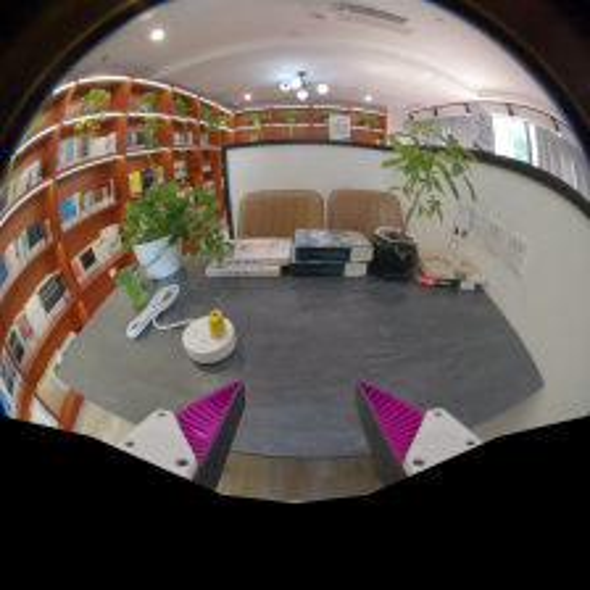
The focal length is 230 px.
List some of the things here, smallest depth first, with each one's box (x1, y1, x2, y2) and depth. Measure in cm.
1. yellow cylinder: [208, 311, 224, 340], 36.8 cm
2. white round power strip: [182, 316, 237, 363], 37.6 cm
3. potted plant: [371, 119, 477, 277], 45.6 cm
4. potted plant: [116, 182, 232, 306], 50.5 cm
5. book: [416, 248, 485, 284], 58.4 cm
6. book: [295, 229, 374, 263], 58.6 cm
7. book: [290, 261, 366, 277], 60.1 cm
8. book: [205, 261, 282, 277], 60.8 cm
9. book: [224, 237, 292, 266], 63.8 cm
10. brown chair: [237, 190, 324, 240], 104.4 cm
11. brown chair: [329, 190, 406, 240], 110.4 cm
12. potted plant: [358, 113, 377, 132], 346.3 cm
13. potted plant: [282, 111, 300, 137], 358.1 cm

